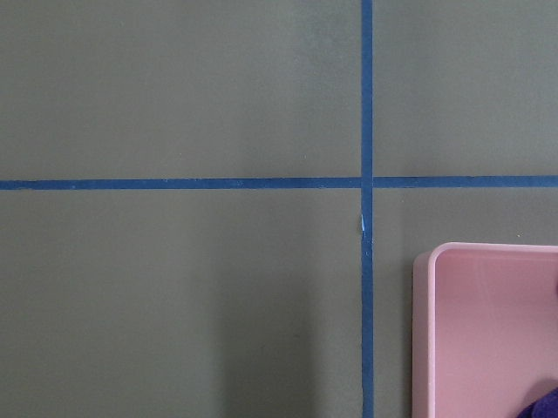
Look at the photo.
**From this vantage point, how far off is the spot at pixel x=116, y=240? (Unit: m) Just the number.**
0.394

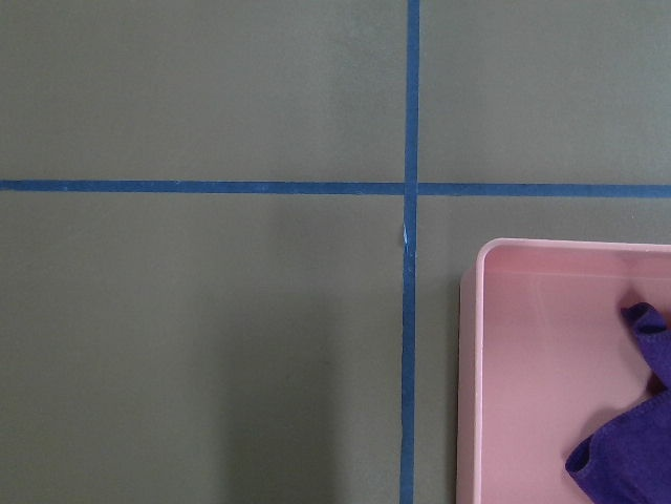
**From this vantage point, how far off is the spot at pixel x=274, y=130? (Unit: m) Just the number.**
0.402

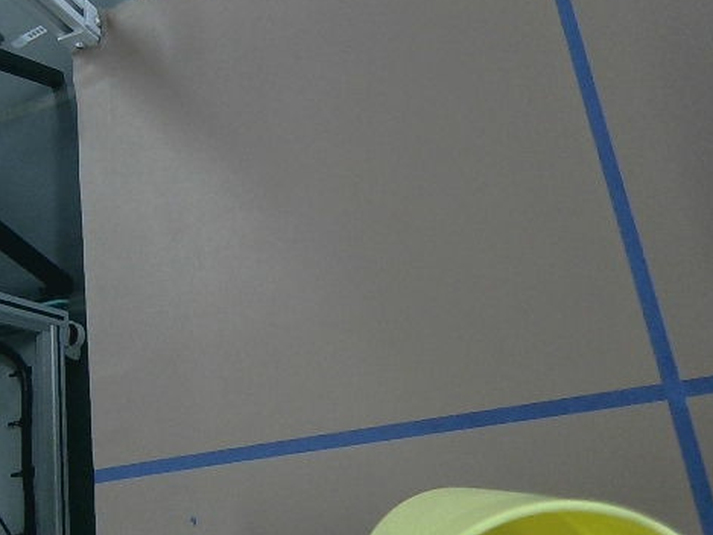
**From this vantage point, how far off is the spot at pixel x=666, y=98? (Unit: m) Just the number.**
0.467

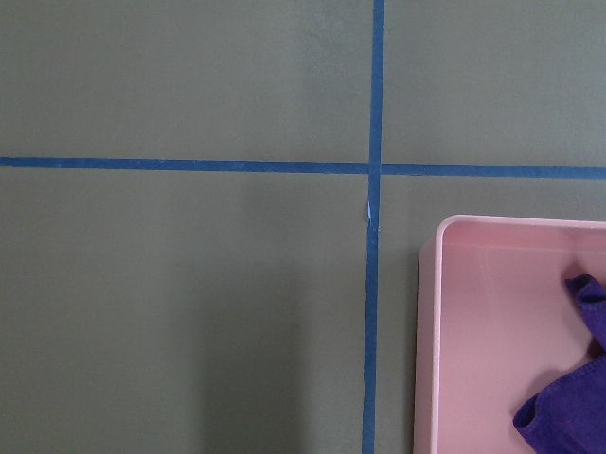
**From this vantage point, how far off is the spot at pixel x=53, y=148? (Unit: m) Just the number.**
0.406

